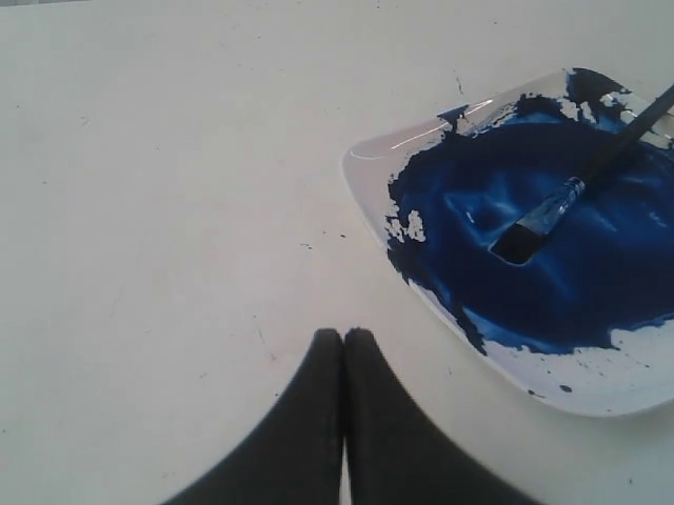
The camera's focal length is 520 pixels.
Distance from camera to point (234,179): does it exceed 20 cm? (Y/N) Y
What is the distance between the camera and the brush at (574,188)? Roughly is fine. 33 cm
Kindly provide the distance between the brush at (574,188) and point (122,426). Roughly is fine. 29 cm
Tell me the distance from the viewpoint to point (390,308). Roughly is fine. 29 cm
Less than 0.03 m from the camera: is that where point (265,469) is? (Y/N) N
